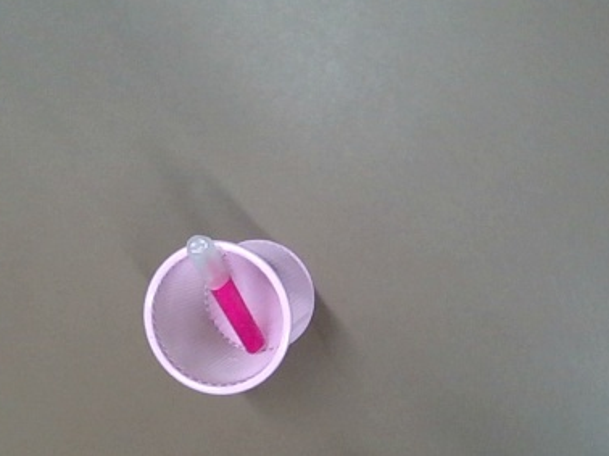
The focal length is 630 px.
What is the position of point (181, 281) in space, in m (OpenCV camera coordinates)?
(-0.080, 0.035, 0.399)

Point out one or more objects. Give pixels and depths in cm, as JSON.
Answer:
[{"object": "pink marker", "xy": [236, 315], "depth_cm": 39.2}]

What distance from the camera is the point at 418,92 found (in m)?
0.426

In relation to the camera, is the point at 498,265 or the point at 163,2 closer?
the point at 498,265

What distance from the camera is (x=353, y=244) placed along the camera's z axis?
0.436 metres

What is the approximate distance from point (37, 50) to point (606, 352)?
45.8cm

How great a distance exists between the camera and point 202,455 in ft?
1.513

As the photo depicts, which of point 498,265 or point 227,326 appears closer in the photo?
point 498,265

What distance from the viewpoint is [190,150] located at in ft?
1.496

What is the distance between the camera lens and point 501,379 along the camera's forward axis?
42.0 centimetres

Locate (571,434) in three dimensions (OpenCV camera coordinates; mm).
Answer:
(176, 137, 412)

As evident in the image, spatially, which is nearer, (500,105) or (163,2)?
(500,105)

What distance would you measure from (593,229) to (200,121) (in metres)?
0.273

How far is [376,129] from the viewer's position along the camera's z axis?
431mm

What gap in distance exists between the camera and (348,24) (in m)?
0.433

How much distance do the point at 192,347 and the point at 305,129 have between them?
16.7 cm

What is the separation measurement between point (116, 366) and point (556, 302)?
1.054 ft

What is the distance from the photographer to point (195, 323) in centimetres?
42.5
